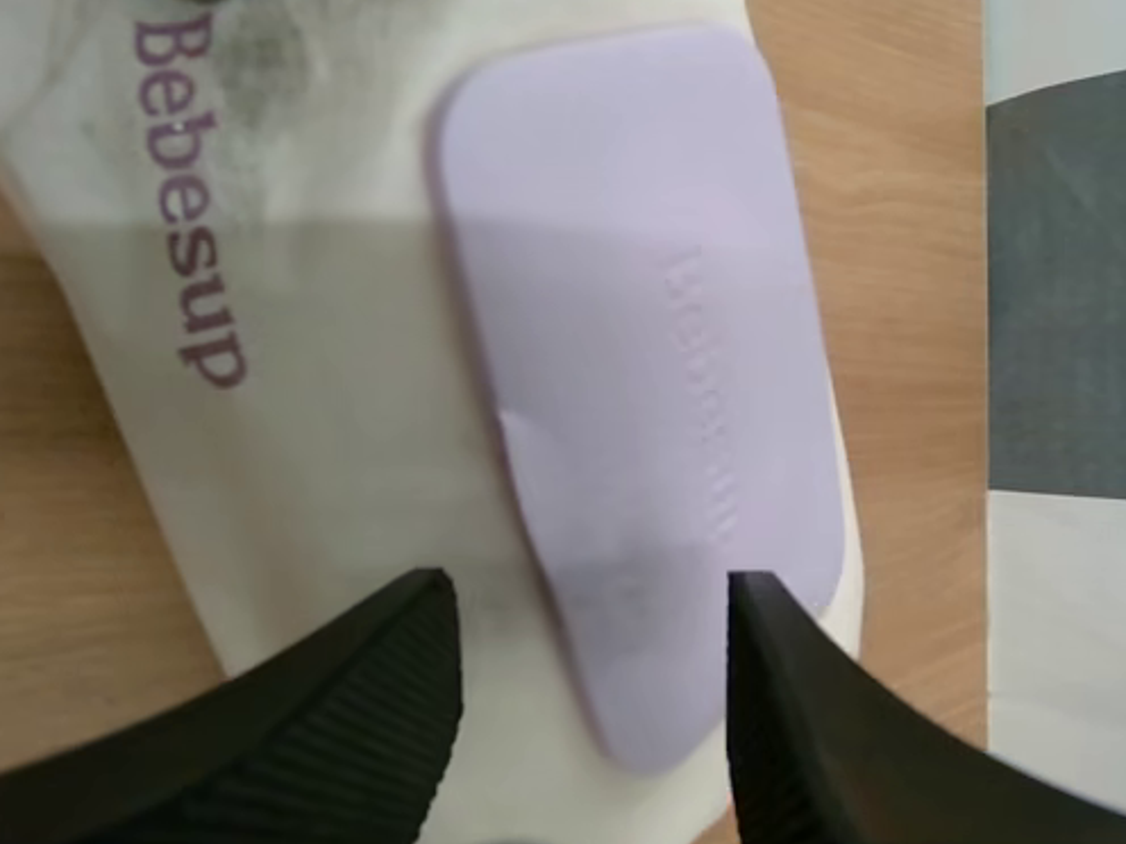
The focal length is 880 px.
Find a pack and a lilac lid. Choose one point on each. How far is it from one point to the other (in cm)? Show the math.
Pack: at (307, 262), depth ≈ 11.9 cm
Lilac lid: at (648, 377), depth ≈ 14.3 cm
Difference in the image plane ≈ 4.8 cm
Depth difference = 14.3 - 11.9 = 2.4 cm
Distance = √(difference in the image plane² + depth difference²) = √(4.8² + 2.4²) = 5.4 cm
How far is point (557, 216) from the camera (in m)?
0.13
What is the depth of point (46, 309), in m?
0.15
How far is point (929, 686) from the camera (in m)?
0.32
